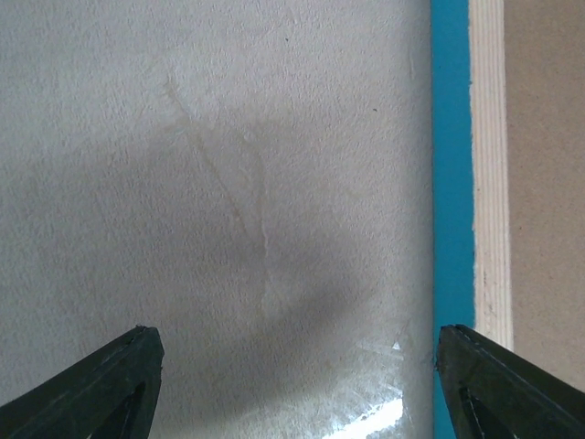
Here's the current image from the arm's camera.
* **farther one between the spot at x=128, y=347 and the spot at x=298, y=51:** The spot at x=298, y=51.
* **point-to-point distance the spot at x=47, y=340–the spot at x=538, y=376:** 11.6 centimeters.
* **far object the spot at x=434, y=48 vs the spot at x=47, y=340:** The spot at x=434, y=48.
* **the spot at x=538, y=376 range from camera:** 6.3 centimeters.
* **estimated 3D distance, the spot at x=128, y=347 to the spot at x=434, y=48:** 13.8 centimeters.
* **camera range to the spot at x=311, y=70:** 12.3 centimeters.
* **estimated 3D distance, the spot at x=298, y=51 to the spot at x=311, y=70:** 0.8 centimeters.
